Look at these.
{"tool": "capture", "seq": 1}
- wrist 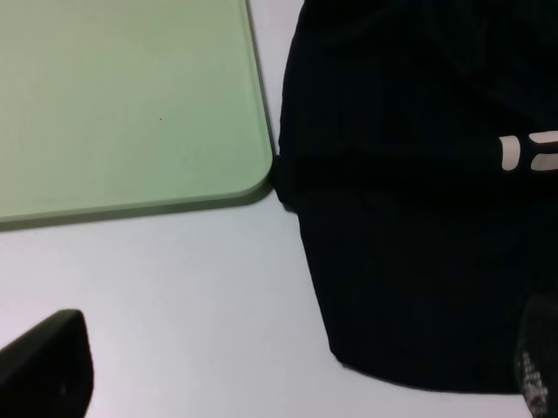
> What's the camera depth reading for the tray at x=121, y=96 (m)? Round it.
Around 0.45m.
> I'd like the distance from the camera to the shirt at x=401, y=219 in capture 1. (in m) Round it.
Around 0.41m.
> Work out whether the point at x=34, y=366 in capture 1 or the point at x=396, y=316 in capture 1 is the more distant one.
That's the point at x=396, y=316 in capture 1.
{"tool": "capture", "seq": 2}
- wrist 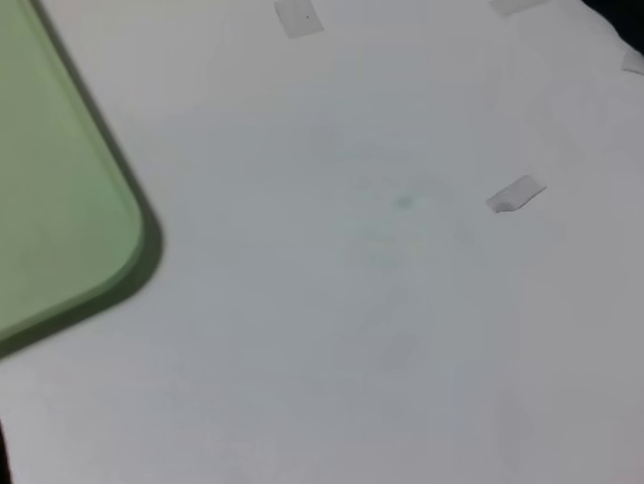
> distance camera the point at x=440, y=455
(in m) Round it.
Roughly 0.36m from the viewpoint.
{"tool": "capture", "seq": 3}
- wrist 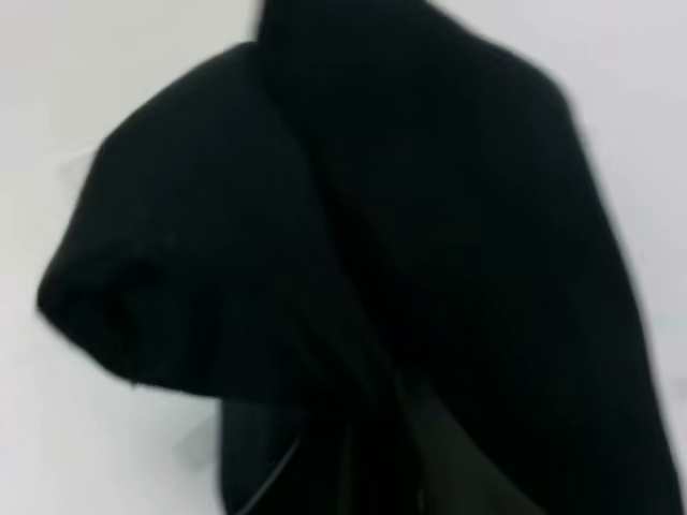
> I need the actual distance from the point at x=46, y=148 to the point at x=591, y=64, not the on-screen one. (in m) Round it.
Approximately 0.28m.
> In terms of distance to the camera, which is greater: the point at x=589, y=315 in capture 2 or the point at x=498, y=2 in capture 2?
The point at x=498, y=2 in capture 2 is farther.
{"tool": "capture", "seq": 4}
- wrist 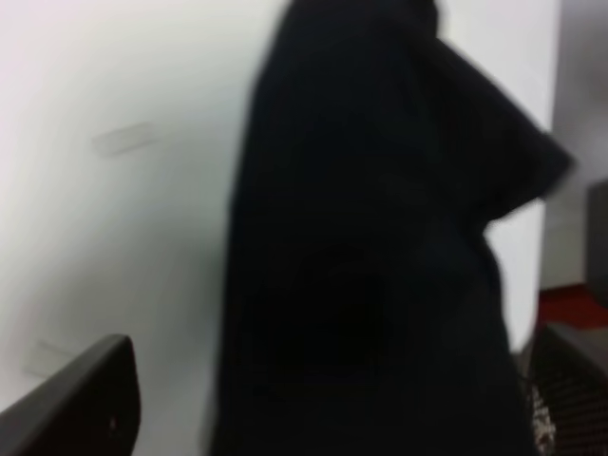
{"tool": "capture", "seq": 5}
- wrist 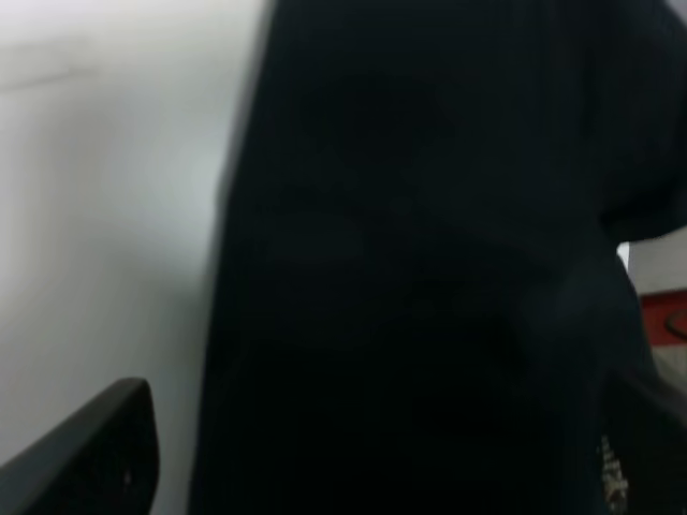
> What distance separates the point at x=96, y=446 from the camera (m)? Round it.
It's roughly 0.10m from the lens.
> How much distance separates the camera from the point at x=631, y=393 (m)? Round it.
Close to 0.11m.
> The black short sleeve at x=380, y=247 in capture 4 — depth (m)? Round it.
The black short sleeve at x=380, y=247 in capture 4 sits about 0.27m away.
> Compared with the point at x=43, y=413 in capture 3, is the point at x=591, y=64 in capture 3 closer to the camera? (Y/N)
N
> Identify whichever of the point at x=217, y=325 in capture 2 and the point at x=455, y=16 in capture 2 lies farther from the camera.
The point at x=455, y=16 in capture 2, by depth.
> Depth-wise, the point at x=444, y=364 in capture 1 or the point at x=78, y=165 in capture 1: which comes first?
Closer: the point at x=444, y=364 in capture 1
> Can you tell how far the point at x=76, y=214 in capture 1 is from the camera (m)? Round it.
The point at x=76, y=214 in capture 1 sits about 0.40m away.
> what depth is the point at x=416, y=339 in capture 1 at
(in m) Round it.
Somewhere near 0.36m.
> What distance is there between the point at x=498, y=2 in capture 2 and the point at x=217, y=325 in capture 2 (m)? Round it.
roughly 0.24m
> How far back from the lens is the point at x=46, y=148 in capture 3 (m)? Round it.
Around 0.25m.
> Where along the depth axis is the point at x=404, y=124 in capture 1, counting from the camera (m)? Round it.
Roughly 0.46m from the viewpoint.
